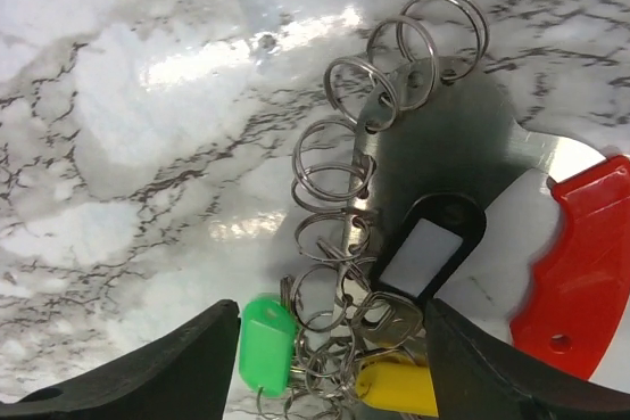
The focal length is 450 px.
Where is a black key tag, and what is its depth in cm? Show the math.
Position in the image: (444, 224)
Endpoints: (399, 228), (456, 268)
Span in the image = sqrt((456 - 399)**2 + (268 - 228)**2) = 70 px
Physical span ~ 2.1 cm
Distance = focal length * physical span / span in the image = 450 * 2.1 / 70 = 13.5 cm
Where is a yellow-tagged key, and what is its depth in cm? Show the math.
Position in the image: (388, 386)
Endpoints: (394, 410), (402, 363)
Span in the image = sqrt((402 - 394)**2 + (410 - 363)**2) = 48 px
Physical span ~ 1.8 cm
Distance = focal length * physical span / span in the image = 450 * 1.8 / 48 = 16.9 cm
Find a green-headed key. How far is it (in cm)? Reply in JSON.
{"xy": [267, 323], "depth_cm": 16.5}
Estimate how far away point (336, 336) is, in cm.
16.9
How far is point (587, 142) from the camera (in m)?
0.119
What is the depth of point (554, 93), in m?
0.115
